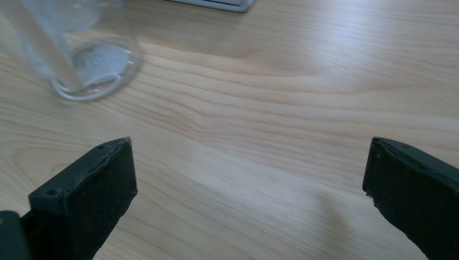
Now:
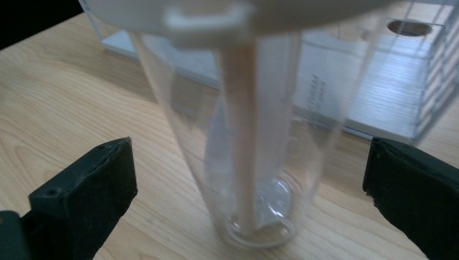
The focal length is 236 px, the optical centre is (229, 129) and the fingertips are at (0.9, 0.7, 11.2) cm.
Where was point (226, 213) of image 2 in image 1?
[50, 76]
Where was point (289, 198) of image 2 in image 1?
[128, 62]
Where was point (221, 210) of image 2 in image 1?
[41, 72]
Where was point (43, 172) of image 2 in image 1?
out of view
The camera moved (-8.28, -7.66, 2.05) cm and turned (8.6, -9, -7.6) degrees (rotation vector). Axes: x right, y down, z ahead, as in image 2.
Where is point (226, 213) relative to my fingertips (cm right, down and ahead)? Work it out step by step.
Match in image 1: (50, 76)
Lens distortion: small
Corrected for the turn = (50, 76) rotated by (-8.6, 9, 7.6) degrees = (111, 97)
Shift in y = 97 - 213 = -116 px
Pixels from centre = 97 - 129 = -32 px
Depth = (focal length * move down - pixels from centre * move ahead) / shift = (236 * (-7.66) - (-32) * 2.05) / (-116) = (-1807.76 - (-65.6)) / (-116) = -1742.16 / (-116) = 15.0 cm
Right of the camera = (x - centre x) * depth / focal length = (226 - 229) * 15.0 / 236 = -0.2 cm
Down from the camera = (y - centre y) * depth / focal length = (213 - 129) * 15.0 / 236 = 5.3 cm
From the fingertips = (right, down, depth) - fingertips = (-0.2, 5.3, 15.0) - (0.9, 0.7, 11.2) = (-1.1, 4.6, 3.8) cm
Between the fingers? no
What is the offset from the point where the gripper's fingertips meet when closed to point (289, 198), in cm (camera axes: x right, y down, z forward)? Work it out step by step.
Match in image 1: (128, 62)
Lens distortion: small
Corrected for the turn = (128, 62) rotated by (-8.6, 9, 7.6) degrees = (178, 92)
Shift in x = 178 - 289 = -111 px
Pixels from centre = 178 - 229 = -51 px
Depth = (focal length * move right - pixels from centre * move ahead) / shift = (236 * (-8.28) - (-51) * 2.05) / (-111) = (-1954.08 - (-104.55)) / (-111) = -1849.53 / (-111) = 16.7 cm
Right of the camera = (x - centre x) * depth / focal length = (289 - 229) * 16.7 / 236 = 4.2 cm
Down from the camera = (y - centre y) * depth / focal length = (198 - 129) * 16.7 / 236 = 4.9 cm
From the fingertips = (right, down, depth) - fingertips = (4.2, 4.9, 16.7) - (0.9, 0.7, 11.2) = (3.3, 4.2, 5.5) cm
Between the fingers? no
